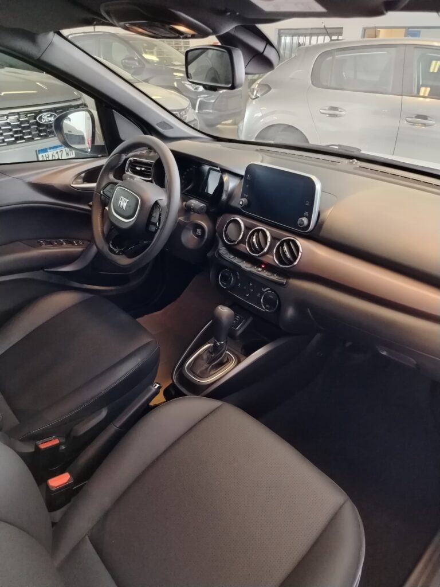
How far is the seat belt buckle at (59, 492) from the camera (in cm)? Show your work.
Edges: (59, 474), (59, 509)
Actual size ≈ 6.5 cm
Size in the image = 509 - 474 = 35 px
Focal length ≈ 410 px
Distance from the camera = focal length × actual size / size in the image = 410 × 6.5 / 35 = 76.1 cm
